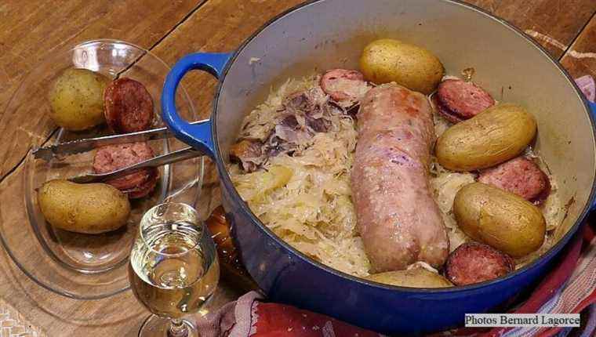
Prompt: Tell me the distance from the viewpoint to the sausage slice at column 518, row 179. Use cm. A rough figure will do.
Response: 80

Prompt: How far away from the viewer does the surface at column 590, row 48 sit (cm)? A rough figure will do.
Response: 95

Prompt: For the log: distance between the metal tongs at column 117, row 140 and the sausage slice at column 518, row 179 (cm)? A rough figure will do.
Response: 30

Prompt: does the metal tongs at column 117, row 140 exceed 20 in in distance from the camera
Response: Yes.

